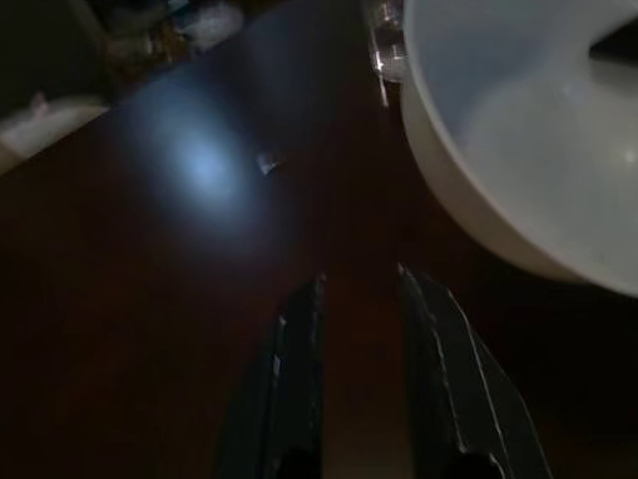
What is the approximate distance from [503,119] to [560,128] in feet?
0.100

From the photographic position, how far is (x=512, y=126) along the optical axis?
236 mm

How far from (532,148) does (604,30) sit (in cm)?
6.6

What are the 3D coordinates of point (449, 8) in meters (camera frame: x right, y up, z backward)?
(0.054, 0.096, -0.208)

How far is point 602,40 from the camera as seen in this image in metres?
0.233

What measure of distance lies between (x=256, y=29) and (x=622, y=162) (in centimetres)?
44.4

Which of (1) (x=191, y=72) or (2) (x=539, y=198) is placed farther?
(1) (x=191, y=72)

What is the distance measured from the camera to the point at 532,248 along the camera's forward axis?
5.85 inches

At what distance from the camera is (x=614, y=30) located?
230 mm

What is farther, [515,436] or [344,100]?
[344,100]

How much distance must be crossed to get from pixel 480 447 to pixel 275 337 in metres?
0.035

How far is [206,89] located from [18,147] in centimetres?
55.2

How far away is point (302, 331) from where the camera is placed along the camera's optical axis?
0.284ft

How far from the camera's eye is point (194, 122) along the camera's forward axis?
466mm

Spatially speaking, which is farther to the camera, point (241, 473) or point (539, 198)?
point (539, 198)

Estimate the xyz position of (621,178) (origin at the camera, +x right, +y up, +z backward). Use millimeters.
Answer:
(136, 27, -229)

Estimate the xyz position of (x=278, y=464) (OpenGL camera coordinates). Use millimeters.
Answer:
(-5, -29, -66)

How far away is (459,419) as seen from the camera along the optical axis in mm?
70

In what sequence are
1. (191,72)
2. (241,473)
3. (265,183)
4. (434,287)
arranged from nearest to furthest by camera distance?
(241,473), (434,287), (265,183), (191,72)

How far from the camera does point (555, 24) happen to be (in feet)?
0.783

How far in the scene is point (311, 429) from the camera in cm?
7.1

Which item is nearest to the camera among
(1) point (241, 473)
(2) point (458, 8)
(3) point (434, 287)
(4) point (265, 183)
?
(1) point (241, 473)

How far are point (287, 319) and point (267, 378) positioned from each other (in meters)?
0.014
